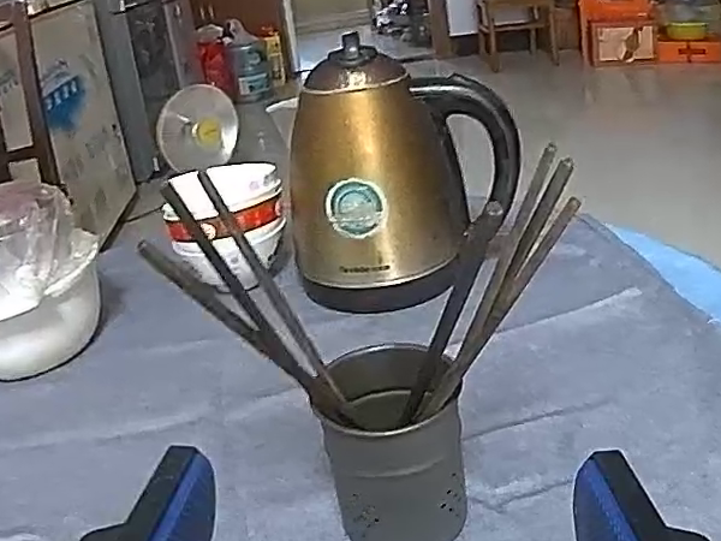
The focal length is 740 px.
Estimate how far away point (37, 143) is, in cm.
162.7
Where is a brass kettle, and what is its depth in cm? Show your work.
Location: (377, 206)
Edge pixels: (342, 310), (435, 75)
Size in the image = √((435 − 342)² + (310 − 75)²) = 253 px
Real size ≈ 22.3 cm
Distance from the camera = focal length × real size ÷ size in the image = 740 × 22.3 ÷ 253 = 65.2 cm
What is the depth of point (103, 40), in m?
2.78
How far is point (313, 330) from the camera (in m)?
0.65
